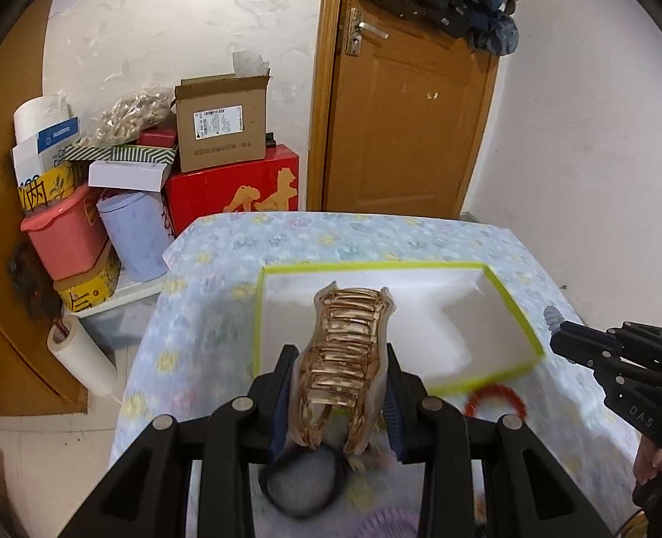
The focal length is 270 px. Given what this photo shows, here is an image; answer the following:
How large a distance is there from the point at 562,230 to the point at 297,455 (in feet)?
4.393

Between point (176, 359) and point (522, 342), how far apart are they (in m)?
0.357

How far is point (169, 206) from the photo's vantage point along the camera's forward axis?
65.2cm

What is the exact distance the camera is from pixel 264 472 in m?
0.151

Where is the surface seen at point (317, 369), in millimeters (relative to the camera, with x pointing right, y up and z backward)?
(-5, -38, -98)

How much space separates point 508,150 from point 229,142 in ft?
4.191

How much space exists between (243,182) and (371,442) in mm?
721

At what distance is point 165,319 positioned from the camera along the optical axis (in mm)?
250

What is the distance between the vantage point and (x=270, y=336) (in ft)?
0.806

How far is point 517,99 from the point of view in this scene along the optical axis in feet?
3.012

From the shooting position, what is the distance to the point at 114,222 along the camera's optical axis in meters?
0.518

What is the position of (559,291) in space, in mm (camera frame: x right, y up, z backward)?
(381, -33, -338)

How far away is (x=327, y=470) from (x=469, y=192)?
155.3 cm

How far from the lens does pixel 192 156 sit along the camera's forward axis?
0.617 metres

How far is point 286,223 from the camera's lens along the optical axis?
406 millimetres

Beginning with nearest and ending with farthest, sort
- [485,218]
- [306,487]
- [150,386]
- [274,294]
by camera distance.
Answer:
[306,487] < [150,386] < [274,294] < [485,218]

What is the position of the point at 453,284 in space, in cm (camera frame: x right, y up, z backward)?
(15.6, -1.9, -32.4)

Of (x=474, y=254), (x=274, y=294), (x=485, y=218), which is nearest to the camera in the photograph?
(x=274, y=294)

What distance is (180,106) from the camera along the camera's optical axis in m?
0.517

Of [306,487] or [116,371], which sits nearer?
[306,487]

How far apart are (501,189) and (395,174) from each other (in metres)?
0.628

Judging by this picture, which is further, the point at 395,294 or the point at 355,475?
the point at 395,294

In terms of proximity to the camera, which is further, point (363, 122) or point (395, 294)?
point (363, 122)
